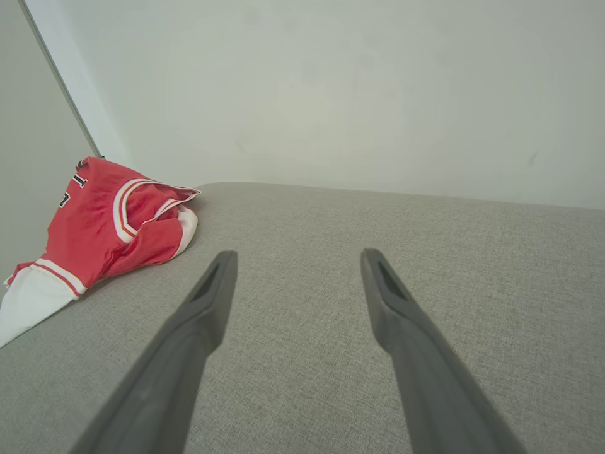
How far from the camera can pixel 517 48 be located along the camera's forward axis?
1.320 feet

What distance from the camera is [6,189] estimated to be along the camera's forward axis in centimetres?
83.2

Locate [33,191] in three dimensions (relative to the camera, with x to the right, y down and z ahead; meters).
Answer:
(-0.765, -0.102, 0.882)

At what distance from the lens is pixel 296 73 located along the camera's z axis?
0.598m

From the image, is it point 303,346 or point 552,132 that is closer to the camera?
point 303,346

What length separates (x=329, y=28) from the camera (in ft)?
1.737

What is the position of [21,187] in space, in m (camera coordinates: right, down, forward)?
(-0.779, -0.110, 0.857)

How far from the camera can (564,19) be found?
364mm

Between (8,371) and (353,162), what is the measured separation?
575 millimetres

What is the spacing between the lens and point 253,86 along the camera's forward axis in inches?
26.32

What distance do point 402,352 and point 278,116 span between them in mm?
650

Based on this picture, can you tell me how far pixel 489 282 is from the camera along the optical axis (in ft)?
0.727

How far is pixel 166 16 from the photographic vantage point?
2.329ft

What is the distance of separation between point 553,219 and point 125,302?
424mm

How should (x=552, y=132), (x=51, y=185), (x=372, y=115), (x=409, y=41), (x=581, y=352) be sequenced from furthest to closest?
(x=51, y=185)
(x=372, y=115)
(x=409, y=41)
(x=552, y=132)
(x=581, y=352)

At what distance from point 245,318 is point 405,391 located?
7.71 inches

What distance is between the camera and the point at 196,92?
764mm

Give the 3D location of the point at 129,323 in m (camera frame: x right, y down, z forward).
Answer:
(-0.163, 0.091, 0.286)

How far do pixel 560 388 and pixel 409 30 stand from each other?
489 millimetres

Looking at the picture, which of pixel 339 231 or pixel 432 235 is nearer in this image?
pixel 432 235

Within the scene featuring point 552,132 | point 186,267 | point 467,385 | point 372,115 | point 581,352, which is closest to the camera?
point 467,385

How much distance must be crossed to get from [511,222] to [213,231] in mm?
333
